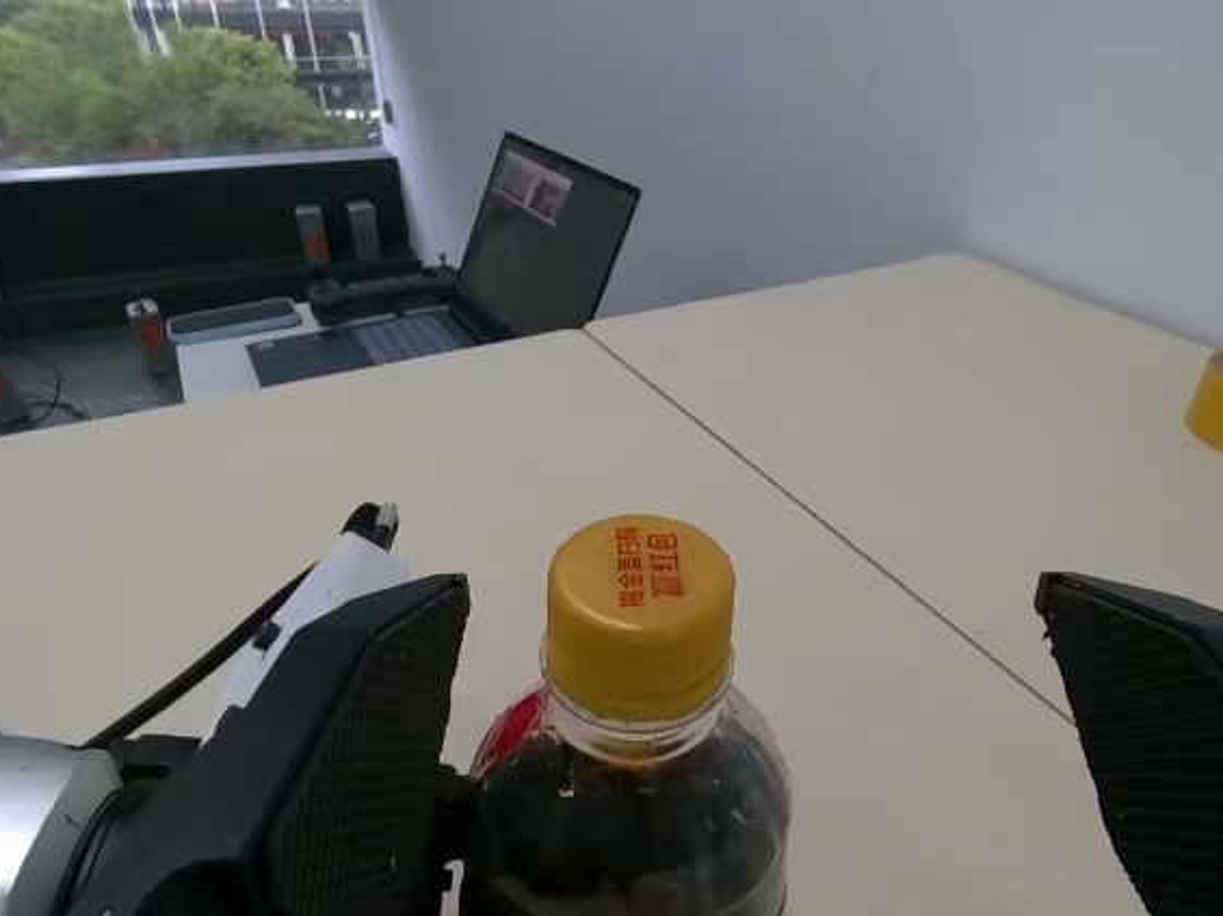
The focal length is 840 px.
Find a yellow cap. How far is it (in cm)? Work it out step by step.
Location: (641, 585)
Endpoints: (633, 722), (645, 517)
Apparent size = sqrt((645 - 633)**2 + (722 - 517)**2) = 205 px
True size ~ 3.1 cm
Distance from the camera = focal length * true size / apparent size = 840 * 3.1 / 205 = 12.7 cm
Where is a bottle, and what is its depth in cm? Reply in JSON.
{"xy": [630, 778], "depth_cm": 13.5}
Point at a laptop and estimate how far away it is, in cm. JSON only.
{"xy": [555, 217], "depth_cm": 87.3}
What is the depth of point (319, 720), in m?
0.066
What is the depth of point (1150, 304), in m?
0.666
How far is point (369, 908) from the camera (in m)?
0.073
